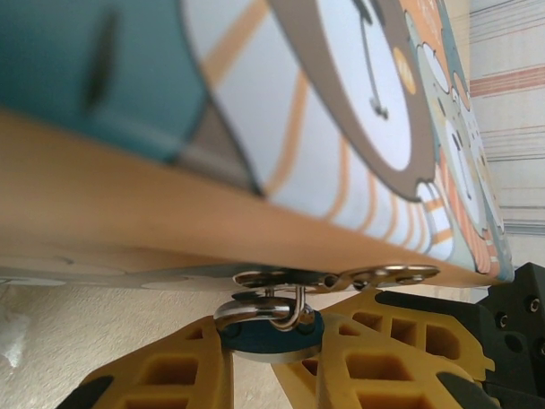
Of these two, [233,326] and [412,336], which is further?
[412,336]

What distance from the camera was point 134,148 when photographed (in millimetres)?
32

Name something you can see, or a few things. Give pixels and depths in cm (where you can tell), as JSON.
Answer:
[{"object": "metal hasp", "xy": [342, 278]}, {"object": "thin silvery shackle", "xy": [300, 308], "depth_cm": 8.2}, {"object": "padlock", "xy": [271, 338], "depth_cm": 7.8}]

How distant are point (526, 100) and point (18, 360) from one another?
0.685 m

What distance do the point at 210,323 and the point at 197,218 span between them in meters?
0.050

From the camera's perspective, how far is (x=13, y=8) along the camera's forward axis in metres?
0.027

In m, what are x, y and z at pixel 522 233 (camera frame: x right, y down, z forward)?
(0.401, 0.047, 0.564)

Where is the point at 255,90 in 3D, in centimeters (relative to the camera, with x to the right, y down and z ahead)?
(-0.2, -1.3, 4.1)

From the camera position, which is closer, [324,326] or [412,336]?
[324,326]

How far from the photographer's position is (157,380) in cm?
6.5

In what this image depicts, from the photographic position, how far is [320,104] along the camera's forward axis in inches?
1.94

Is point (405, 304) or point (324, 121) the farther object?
point (405, 304)

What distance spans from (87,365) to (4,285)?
0.036 m

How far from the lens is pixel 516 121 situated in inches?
22.05

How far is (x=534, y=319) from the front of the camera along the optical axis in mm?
119

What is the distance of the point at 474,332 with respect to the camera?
114 millimetres

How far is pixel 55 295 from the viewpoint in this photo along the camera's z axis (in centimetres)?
10.2

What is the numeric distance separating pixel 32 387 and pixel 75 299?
26mm
